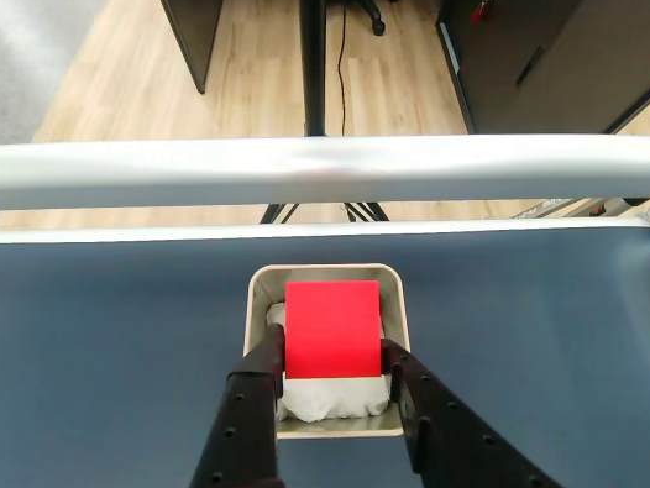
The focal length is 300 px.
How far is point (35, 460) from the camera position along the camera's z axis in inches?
7.34

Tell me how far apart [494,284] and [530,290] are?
0.090ft

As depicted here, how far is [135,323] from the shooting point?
0.218m

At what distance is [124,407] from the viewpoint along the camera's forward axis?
199 millimetres

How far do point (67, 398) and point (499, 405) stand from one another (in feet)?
0.963

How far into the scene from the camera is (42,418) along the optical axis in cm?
19.5

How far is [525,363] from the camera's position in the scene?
21.6 cm

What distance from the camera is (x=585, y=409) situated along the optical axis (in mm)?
207

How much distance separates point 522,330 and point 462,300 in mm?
46

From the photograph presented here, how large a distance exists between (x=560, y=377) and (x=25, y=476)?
36.2cm

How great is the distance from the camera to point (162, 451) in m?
0.191

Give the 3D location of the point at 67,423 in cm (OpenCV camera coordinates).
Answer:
(-17.0, 11.9, 19.5)

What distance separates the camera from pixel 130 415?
0.197 metres

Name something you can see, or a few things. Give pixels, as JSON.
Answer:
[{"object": "silver metal rail", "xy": [331, 172]}, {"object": "small square metal box", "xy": [261, 287]}, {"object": "small bright red sharp-edged cube", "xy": [334, 326]}]

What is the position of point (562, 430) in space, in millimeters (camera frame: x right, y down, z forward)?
(160, 126, 202)
